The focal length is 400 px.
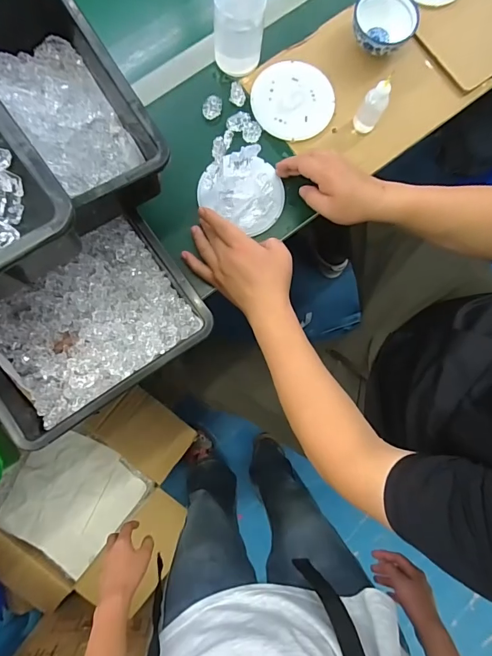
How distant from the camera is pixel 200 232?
0.60 m

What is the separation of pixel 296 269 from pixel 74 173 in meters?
1.03

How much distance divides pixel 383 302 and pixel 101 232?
50.8cm

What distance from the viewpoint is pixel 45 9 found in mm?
483

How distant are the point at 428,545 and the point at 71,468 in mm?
917

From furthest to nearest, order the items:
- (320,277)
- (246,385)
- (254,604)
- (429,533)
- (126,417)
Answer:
(320,277) → (126,417) → (246,385) → (254,604) → (429,533)

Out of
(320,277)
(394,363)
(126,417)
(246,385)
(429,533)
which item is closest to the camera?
(429,533)

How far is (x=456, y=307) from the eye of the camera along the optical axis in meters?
0.60

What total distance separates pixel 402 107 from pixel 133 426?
90.0cm

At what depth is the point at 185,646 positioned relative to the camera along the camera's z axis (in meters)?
0.45

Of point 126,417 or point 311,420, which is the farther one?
point 126,417

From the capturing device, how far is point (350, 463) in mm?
472

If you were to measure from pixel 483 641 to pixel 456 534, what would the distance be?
133.5 centimetres

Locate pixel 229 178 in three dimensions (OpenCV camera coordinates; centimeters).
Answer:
(-2.5, -23.1, 61.6)

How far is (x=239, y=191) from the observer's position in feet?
2.01

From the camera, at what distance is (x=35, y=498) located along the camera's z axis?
1.03 meters

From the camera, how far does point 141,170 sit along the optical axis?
0.43m

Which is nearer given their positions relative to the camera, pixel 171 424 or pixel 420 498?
pixel 420 498

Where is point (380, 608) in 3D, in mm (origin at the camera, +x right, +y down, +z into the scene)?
(153, 319, 454)

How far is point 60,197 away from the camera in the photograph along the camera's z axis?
322 millimetres

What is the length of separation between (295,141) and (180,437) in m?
0.75

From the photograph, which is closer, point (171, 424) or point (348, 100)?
point (348, 100)

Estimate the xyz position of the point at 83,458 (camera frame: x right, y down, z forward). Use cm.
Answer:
(-42.7, 34.2, 105.0)
